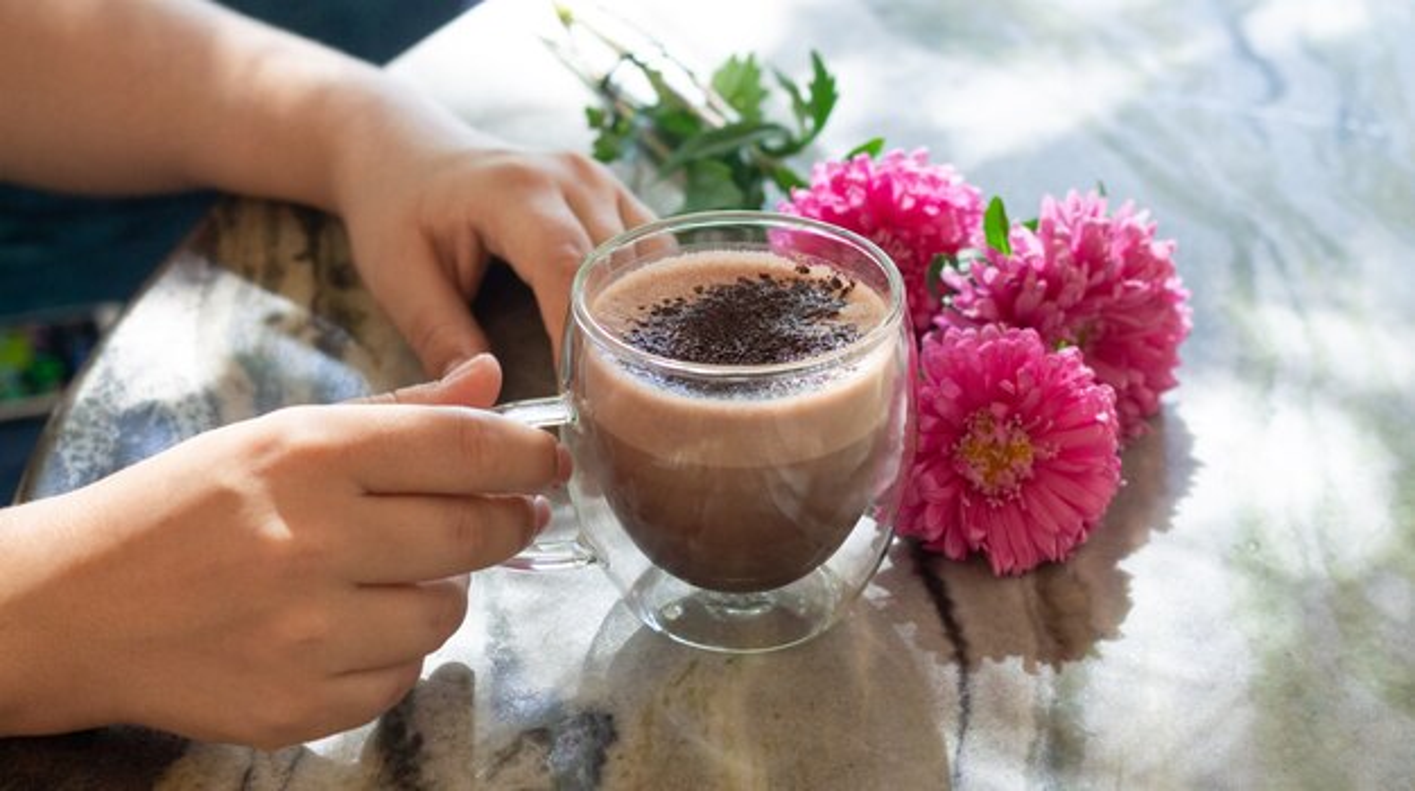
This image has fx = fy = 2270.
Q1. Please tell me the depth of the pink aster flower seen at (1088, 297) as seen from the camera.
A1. 62.7 centimeters.

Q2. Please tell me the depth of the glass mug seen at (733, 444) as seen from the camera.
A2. 53.5 centimeters.

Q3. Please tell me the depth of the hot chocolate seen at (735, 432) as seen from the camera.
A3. 53.3 centimeters.

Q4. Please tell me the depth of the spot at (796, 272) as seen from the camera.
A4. 58.5 centimeters.

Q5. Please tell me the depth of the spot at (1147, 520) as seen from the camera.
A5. 61.1 centimeters.

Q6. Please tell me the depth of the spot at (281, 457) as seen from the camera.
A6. 53.3 centimeters.

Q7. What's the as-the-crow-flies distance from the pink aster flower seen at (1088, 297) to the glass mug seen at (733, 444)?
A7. 14.1 centimeters.

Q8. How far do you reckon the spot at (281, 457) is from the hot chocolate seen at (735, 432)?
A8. 10.7 centimeters.

